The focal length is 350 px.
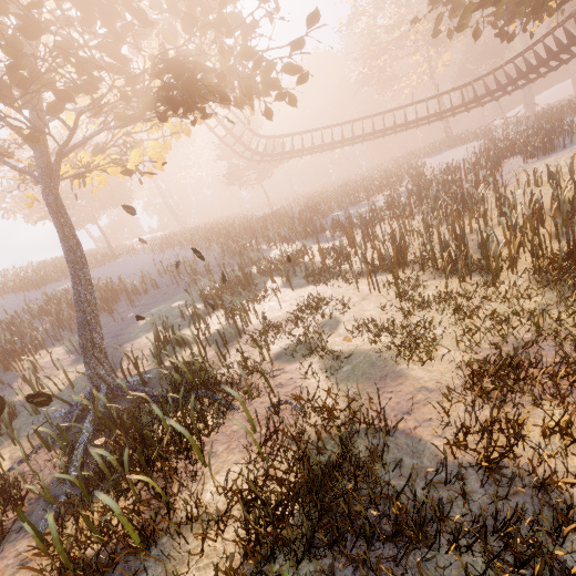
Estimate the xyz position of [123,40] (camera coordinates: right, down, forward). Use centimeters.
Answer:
(-246, -369, 551)

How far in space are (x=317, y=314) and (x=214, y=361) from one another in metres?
3.33

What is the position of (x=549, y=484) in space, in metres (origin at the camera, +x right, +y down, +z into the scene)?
(2.85, 2.15, 3.71)

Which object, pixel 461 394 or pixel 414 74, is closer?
pixel 461 394

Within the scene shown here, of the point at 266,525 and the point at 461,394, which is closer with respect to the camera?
the point at 266,525

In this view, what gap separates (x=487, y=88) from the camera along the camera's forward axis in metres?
27.1

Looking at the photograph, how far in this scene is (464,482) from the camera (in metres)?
3.85

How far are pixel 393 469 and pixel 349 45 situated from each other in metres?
88.1

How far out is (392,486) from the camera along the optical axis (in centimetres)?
430

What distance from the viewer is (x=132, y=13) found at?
16.2ft

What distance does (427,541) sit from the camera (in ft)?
11.2

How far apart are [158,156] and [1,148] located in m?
4.53

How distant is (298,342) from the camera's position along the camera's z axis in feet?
30.5

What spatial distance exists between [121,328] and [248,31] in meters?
11.4

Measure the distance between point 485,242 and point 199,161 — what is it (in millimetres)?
57901

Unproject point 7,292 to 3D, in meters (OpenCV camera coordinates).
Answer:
(-23.26, 0.52, 29.95)

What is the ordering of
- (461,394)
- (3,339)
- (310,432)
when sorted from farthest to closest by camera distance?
(3,339) > (310,432) > (461,394)

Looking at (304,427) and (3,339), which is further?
(3,339)

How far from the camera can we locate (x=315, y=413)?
6.25 meters

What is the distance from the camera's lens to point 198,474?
5843mm

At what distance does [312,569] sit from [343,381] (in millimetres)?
3545

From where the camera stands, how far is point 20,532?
5899mm

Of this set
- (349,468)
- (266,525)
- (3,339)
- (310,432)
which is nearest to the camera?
(266,525)
